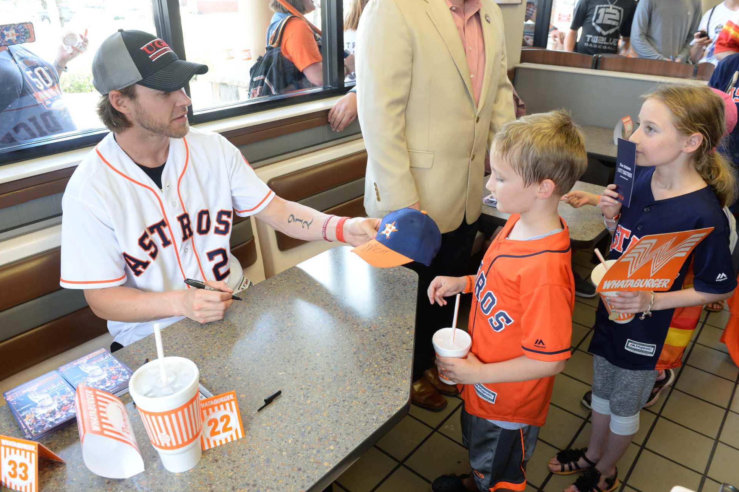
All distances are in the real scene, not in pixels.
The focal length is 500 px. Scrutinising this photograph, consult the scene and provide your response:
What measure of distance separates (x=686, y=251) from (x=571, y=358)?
4.62ft

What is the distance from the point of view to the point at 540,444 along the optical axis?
2.14 meters

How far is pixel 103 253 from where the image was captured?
57.2 inches

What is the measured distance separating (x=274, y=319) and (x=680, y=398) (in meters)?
2.12

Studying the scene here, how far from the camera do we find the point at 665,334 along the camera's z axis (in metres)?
1.60

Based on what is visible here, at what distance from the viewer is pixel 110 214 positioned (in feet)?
4.79

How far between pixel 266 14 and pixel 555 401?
2478 mm

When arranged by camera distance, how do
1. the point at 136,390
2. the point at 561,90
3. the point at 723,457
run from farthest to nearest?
the point at 561,90 → the point at 723,457 → the point at 136,390

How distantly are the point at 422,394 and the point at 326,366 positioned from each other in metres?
1.21

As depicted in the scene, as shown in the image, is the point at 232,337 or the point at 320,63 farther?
the point at 320,63

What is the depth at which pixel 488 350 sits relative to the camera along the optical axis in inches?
55.5

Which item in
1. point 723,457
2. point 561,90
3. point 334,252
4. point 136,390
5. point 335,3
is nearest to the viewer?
point 136,390

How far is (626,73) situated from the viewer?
12.5 ft

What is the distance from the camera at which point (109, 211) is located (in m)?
1.46

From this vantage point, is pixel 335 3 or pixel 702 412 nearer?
pixel 702 412

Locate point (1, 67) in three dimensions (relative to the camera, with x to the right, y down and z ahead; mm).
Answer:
(-1270, -615, 1727)

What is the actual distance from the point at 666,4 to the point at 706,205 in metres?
4.16

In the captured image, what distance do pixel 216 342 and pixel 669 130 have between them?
1407mm

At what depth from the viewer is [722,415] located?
92.5 inches

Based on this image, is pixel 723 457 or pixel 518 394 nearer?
pixel 518 394

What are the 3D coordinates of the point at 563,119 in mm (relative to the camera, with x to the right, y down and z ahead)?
(527, -345, 1382)

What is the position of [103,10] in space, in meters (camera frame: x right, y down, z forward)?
(-1.03, -0.92, 1.95)

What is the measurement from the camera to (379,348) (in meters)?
1.30
